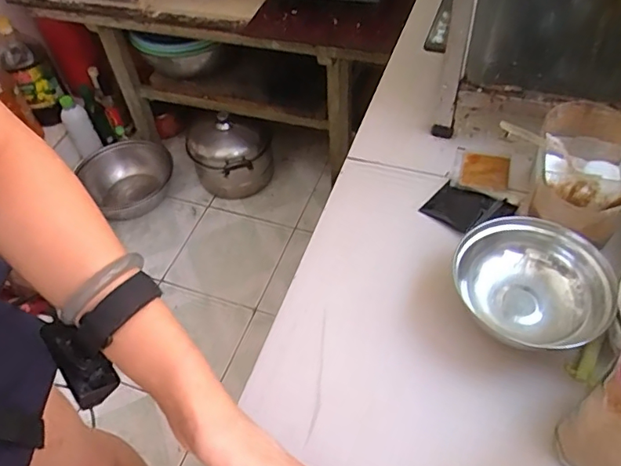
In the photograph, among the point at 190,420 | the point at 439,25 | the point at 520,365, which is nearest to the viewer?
the point at 190,420

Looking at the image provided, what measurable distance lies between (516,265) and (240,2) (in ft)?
3.223

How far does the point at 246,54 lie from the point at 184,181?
0.497 metres

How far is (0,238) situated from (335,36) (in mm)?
948

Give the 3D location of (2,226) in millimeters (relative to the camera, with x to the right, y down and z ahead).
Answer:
(-216, -5, 358)

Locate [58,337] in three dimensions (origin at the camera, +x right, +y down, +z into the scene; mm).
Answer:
(-186, 77, 378)

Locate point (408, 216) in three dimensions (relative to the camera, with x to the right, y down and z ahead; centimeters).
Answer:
(11.8, -1.9, 62.0)

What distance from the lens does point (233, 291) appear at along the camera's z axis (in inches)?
55.74

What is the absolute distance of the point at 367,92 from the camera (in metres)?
1.234

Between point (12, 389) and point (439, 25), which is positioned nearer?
point (12, 389)

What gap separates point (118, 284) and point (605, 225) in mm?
450

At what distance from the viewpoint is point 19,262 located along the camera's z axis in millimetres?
365

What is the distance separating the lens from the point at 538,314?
518 mm

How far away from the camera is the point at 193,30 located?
1.264 meters

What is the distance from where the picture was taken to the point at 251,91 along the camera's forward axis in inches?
56.37

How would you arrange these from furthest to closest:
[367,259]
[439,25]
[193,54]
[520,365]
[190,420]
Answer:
[193,54] → [439,25] → [367,259] → [520,365] → [190,420]

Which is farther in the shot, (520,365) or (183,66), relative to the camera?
(183,66)

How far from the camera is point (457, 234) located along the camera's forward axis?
597mm

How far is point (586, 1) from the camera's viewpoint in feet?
1.800

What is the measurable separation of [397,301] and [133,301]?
0.306 meters

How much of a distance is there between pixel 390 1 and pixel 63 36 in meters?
1.119

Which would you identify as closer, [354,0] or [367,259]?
[367,259]

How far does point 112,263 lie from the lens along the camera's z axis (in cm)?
37.4
